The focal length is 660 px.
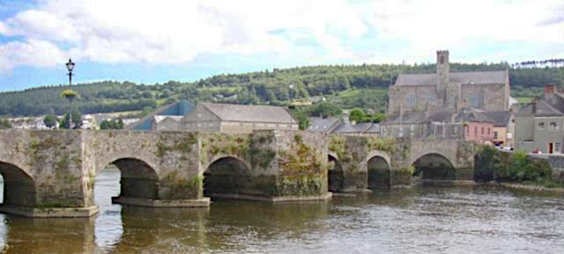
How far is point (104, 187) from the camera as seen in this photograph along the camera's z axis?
40312 millimetres

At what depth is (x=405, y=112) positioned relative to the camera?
7788cm

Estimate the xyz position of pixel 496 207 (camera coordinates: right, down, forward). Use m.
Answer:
(10.85, 4.06, 33.22)

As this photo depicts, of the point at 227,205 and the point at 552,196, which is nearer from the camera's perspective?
the point at 227,205

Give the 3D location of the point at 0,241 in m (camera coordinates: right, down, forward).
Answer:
(-8.81, 3.60, 20.56)

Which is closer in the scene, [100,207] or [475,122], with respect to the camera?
[100,207]

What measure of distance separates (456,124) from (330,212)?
1426 inches

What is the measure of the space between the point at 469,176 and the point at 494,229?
25.5 meters

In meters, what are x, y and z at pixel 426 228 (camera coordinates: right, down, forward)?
(5.67, 3.99, 25.83)

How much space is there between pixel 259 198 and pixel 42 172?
1146 cm

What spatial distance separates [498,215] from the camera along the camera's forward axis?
98.3 ft

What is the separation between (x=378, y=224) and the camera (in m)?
26.7

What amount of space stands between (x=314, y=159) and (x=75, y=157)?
1308 cm

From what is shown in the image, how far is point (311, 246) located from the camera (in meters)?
21.5

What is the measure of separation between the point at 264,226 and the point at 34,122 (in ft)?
203

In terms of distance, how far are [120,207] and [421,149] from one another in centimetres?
2485

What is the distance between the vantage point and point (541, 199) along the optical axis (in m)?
37.5

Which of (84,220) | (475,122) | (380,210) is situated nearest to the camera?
(84,220)

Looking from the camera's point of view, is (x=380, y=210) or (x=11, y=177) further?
(x=380, y=210)

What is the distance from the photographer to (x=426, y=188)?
148ft

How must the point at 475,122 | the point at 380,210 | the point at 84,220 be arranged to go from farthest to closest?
1. the point at 475,122
2. the point at 380,210
3. the point at 84,220

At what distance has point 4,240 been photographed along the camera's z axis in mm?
20812

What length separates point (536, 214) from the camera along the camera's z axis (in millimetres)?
30422
